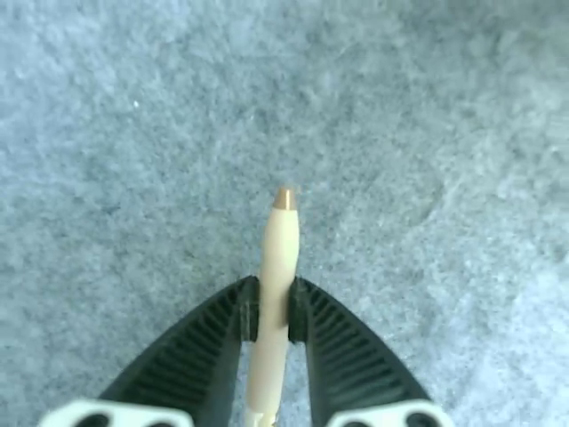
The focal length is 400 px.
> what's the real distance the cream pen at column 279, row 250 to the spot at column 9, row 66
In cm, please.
~9.9 centimetres
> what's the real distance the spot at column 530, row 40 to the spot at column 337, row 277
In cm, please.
~9.6 centimetres
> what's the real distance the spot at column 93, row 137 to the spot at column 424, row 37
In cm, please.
~10.7 centimetres
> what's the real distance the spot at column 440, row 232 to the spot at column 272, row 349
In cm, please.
~6.7 centimetres
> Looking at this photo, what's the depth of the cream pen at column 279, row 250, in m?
~0.120 metres
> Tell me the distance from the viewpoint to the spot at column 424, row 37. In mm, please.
~123 millimetres
